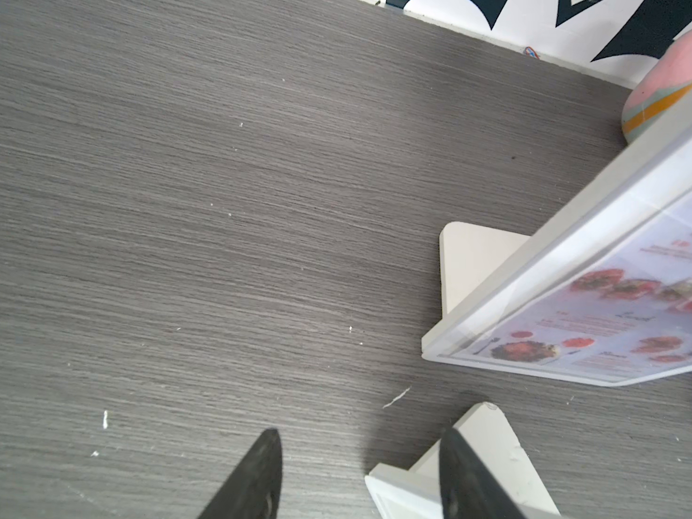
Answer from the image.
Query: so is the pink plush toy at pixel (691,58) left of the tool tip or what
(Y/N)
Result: N
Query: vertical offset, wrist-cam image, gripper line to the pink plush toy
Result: up by 11.6 centimetres
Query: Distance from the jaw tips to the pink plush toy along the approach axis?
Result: 24.0 centimetres
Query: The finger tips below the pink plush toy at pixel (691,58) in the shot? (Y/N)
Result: Y
